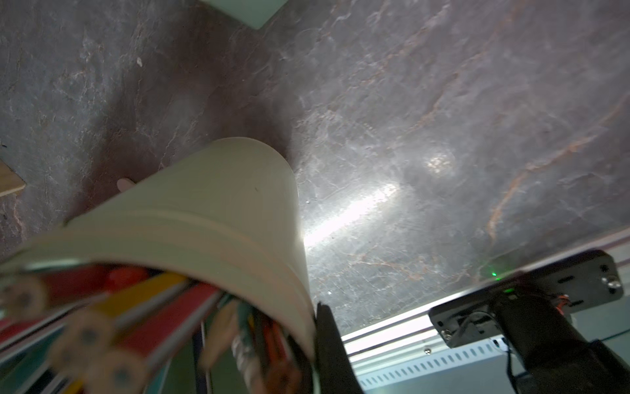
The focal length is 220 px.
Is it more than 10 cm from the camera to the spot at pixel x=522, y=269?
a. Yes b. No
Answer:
a.
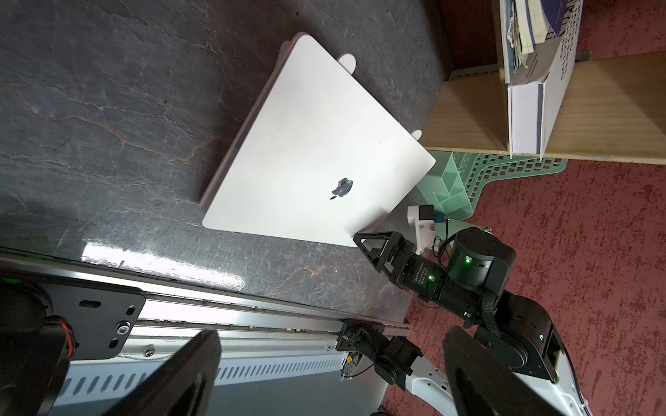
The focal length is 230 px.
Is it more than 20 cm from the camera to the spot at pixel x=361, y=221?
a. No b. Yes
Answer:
b.
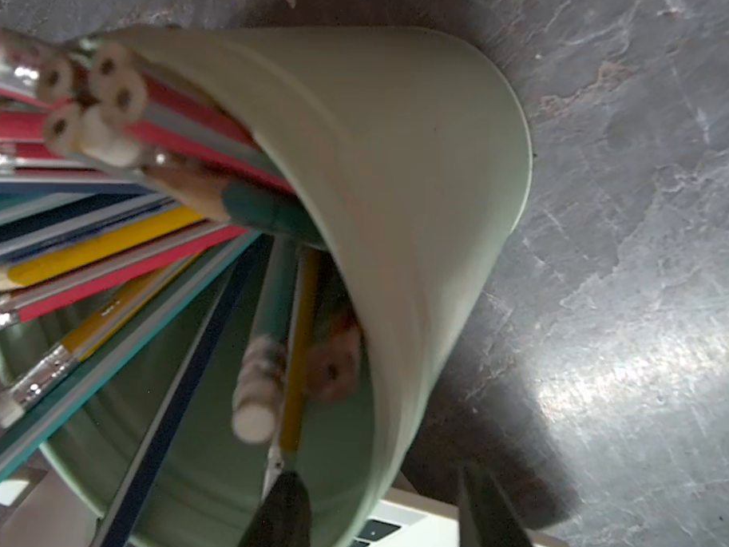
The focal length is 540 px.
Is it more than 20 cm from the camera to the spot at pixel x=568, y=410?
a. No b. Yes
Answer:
b.
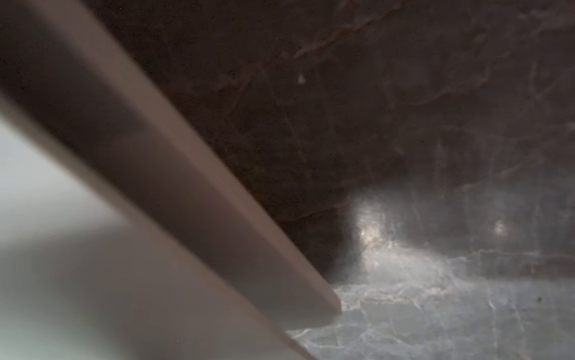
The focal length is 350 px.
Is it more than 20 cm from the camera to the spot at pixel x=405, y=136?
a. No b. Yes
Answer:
a.
